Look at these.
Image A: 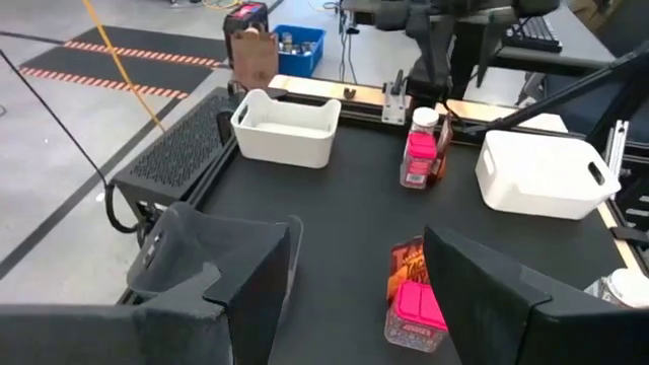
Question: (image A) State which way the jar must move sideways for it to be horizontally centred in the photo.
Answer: left

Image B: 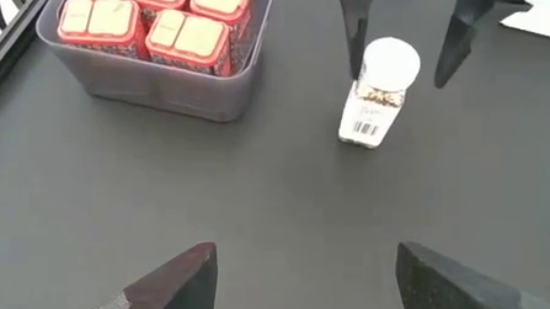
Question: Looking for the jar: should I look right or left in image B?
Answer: right

